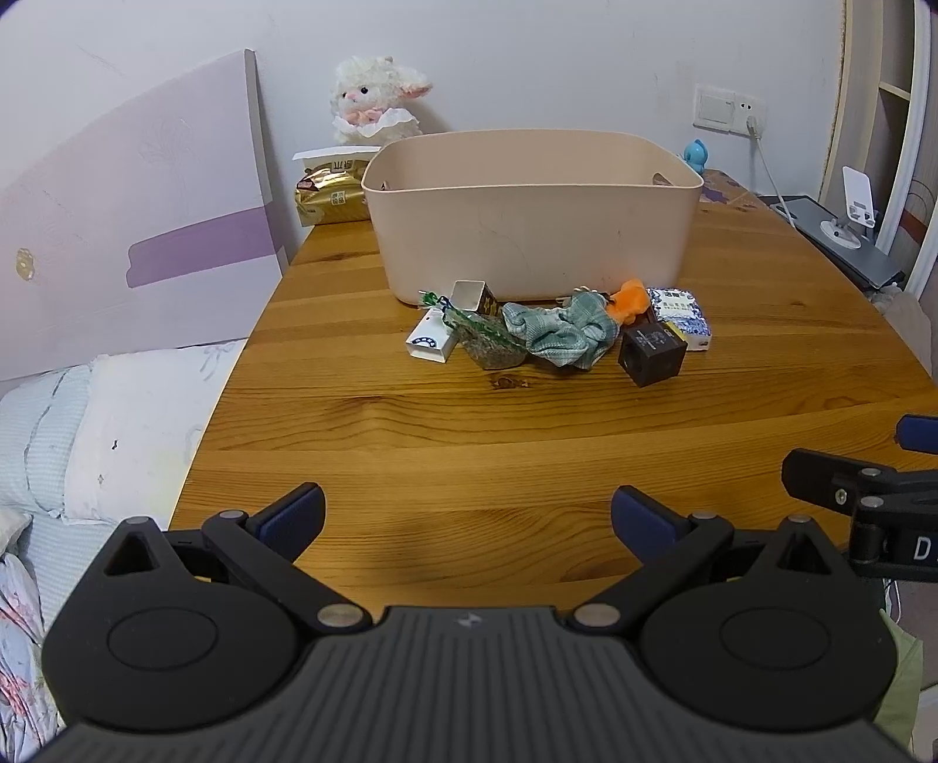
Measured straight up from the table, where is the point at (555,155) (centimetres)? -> 8.5 centimeters
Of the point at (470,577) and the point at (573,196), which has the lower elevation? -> The point at (470,577)
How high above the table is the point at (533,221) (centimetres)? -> 8.8 centimeters
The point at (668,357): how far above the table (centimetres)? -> 2.4 centimeters
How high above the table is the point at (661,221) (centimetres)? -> 8.6 centimeters
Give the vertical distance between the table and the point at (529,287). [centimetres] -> 2.4 centimeters
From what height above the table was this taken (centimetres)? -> 22.4 centimeters
